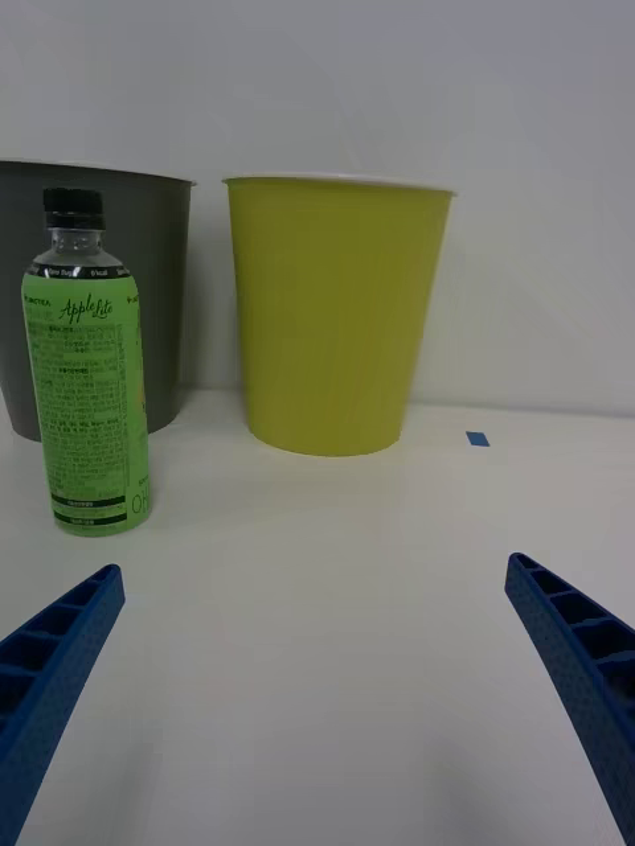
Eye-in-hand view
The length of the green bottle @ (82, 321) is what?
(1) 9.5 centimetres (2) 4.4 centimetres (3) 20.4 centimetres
(3) 20.4 centimetres
